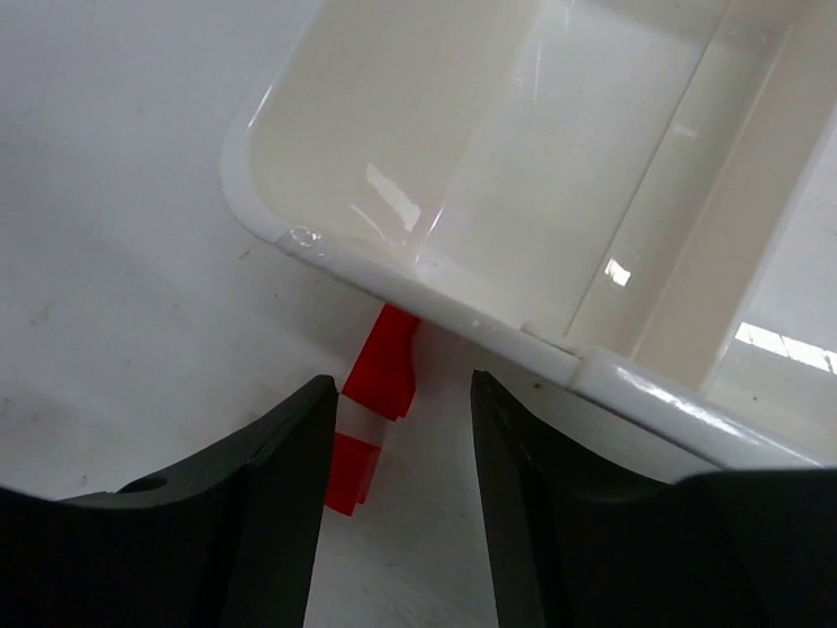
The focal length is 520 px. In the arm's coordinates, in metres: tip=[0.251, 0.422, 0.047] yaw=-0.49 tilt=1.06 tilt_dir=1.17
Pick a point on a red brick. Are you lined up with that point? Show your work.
Red brick: pixel (382, 357)
Going straight down, the gripper lands at: (411, 386)
Offset right in the picture ≈ -0.008 m
Offset up in the picture ≈ 0.008 m
Picture right, in the arm's axes = (cos(yaw), sin(yaw)) = (cos(-0.49), sin(-0.49)) = (0.882, -0.471)
Picture up, in the arm's axes = (-sin(yaw), cos(yaw)) = (0.471, 0.882)
Move = offset right × picture right + offset up × picture up = -0.008 × (0.882, -0.471) + 0.008 × (0.471, 0.882) = (-0.003, 0.011) m
New position = tip + move = (0.251, 0.422) + (-0.003, 0.011) = (0.248, 0.433) m
Distance to move = √((-0.003)² + 0.011²) = 0.011 m
Lined up (within 0.02 m)? 0.011 < 0.02, so yes
